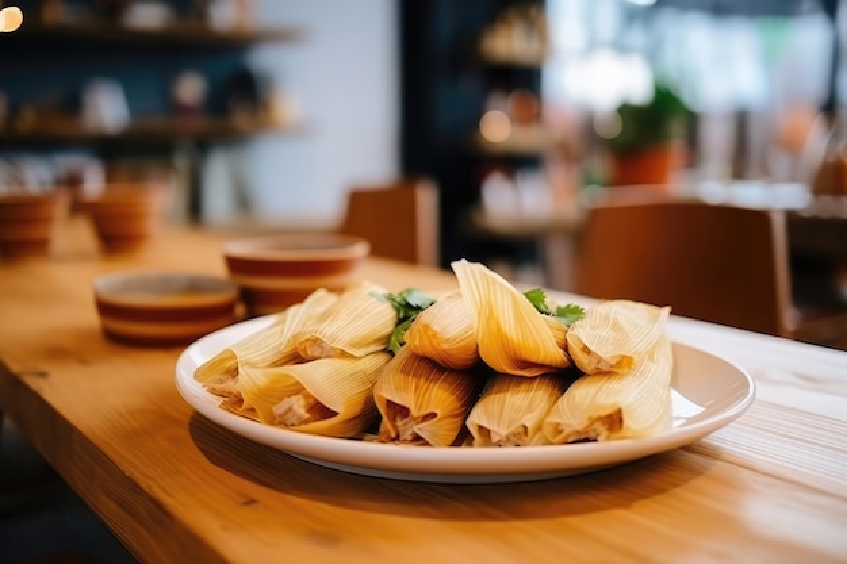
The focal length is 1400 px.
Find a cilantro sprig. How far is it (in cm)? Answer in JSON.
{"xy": [405, 313], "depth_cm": 86.4}
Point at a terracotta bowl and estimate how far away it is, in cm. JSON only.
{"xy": [163, 306], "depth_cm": 104.2}
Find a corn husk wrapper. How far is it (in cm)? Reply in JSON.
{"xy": [317, 394], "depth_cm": 77.8}
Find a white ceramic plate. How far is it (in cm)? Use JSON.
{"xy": [525, 463], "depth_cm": 71.9}
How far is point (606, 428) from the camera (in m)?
0.746
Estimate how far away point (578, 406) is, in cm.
75.0
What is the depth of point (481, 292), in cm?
78.1
